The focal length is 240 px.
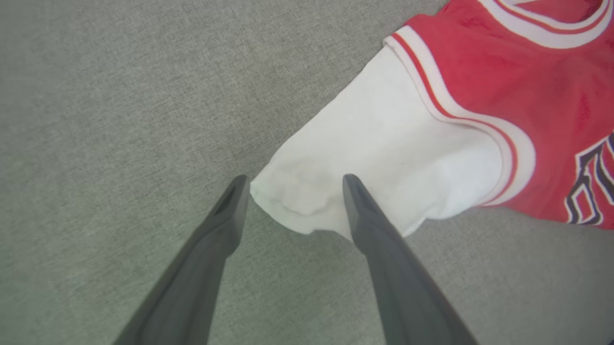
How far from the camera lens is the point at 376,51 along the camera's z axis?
0.147m

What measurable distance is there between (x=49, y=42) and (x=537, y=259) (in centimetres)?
35.0

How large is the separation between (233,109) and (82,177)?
0.093m

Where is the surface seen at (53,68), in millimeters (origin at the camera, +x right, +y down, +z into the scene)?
(-154, -60, 135)

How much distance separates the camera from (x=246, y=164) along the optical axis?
134 mm

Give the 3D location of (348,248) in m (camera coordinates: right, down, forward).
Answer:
(0.025, 0.048, 0.135)

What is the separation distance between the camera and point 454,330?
0.048m

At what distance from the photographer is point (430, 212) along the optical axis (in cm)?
10.9

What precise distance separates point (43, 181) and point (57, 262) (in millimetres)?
47

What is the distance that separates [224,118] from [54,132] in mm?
99

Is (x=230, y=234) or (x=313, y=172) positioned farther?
(x=313, y=172)

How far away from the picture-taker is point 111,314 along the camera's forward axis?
12.2cm

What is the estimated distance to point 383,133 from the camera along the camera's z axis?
0.139 meters

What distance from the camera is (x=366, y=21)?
0.489 feet

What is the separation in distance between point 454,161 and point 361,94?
0.210ft

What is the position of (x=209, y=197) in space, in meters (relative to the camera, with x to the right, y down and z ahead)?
(-0.053, 0.017, 0.131)

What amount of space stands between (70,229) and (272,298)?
118 millimetres

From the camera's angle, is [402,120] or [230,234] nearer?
[230,234]

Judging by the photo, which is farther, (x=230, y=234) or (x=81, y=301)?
(x=81, y=301)

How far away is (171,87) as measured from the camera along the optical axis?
13.6cm

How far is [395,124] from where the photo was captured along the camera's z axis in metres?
0.140
